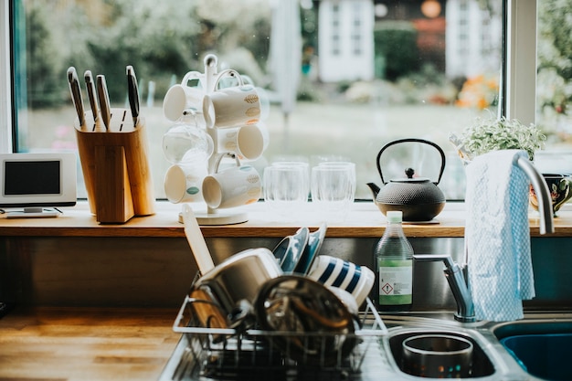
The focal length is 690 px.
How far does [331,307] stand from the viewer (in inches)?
49.5

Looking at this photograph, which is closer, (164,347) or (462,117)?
(164,347)

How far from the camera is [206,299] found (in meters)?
1.34

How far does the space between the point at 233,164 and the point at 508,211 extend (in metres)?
0.82

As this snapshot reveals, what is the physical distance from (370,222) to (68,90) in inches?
40.4

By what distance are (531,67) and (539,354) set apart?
0.84 m

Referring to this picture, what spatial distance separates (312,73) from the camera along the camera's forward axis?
2084 mm

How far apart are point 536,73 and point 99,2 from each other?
1.33 metres

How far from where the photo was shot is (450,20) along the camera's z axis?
207 cm

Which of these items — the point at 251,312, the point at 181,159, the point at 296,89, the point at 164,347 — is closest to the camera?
the point at 251,312

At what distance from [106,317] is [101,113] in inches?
20.2

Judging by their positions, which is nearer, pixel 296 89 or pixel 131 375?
pixel 131 375

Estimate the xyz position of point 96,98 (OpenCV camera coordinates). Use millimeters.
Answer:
(-512, -249, 1865)

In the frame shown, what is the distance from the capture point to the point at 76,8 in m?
2.11

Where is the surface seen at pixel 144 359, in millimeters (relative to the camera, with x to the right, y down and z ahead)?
(-291, 348, 1422)

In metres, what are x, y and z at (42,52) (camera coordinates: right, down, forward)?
(-0.76, -0.43, 2.14)

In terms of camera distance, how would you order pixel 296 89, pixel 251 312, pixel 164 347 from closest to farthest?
1. pixel 251 312
2. pixel 164 347
3. pixel 296 89

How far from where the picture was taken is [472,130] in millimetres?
1835

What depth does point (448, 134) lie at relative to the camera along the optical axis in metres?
2.04

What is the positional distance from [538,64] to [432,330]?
92 centimetres

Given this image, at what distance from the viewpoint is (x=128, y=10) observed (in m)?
2.11

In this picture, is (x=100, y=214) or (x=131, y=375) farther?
(x=100, y=214)

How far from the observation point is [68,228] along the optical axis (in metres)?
1.77
